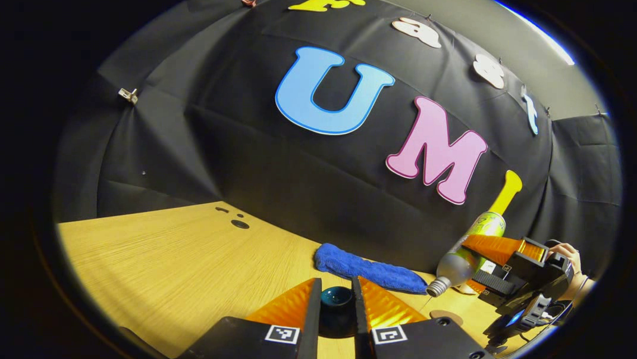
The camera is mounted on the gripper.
What's the depth to pixel (375, 221)?
A: 58 cm B: 35 cm C: 22 cm
A

is pixel (375, 105) further away than 90 cm from cam
A: No B: Yes
A

Which would the camera see as farther away: pixel (323, 52) or pixel (345, 311)?
A: pixel (345, 311) B: pixel (323, 52)
B

